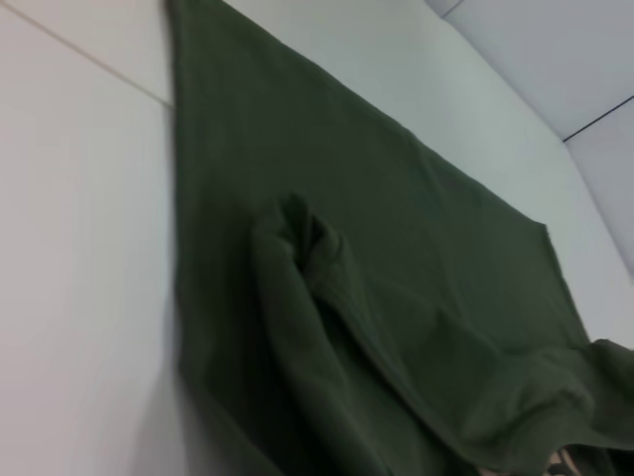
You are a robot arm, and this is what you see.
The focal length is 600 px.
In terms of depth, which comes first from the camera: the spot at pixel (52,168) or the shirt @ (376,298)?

The spot at pixel (52,168)

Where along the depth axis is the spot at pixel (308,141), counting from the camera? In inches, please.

Roughly 15.7 in

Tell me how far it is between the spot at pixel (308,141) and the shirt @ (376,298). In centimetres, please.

Roughly 11.5 cm

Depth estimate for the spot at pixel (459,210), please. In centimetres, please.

Roughly 54.0 cm

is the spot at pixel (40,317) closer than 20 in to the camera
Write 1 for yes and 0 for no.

1

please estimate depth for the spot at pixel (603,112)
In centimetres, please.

Roughly 110.9 cm

